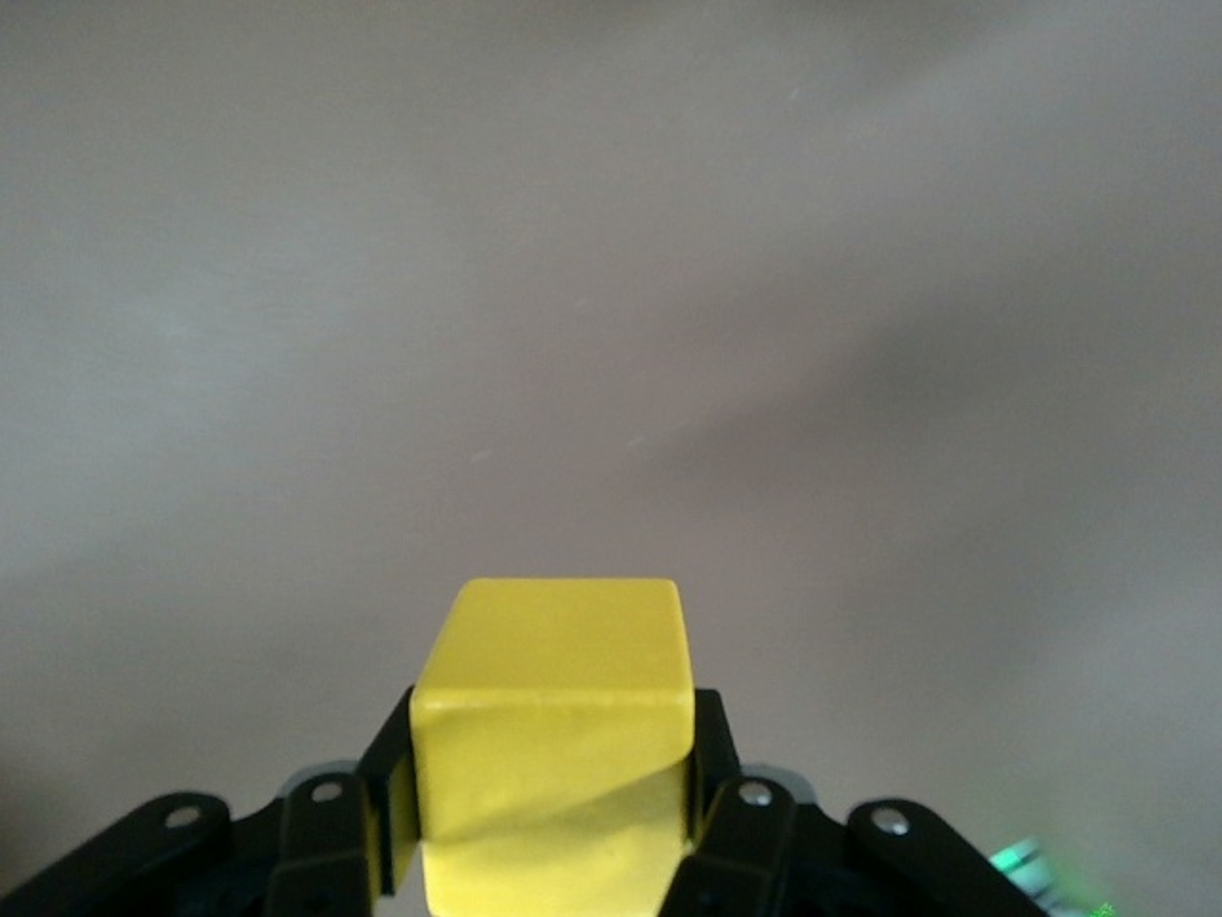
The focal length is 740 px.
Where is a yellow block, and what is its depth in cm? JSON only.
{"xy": [554, 698], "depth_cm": 12.8}
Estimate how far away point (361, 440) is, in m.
0.45
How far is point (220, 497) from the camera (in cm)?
45.2
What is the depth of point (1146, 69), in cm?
44.6
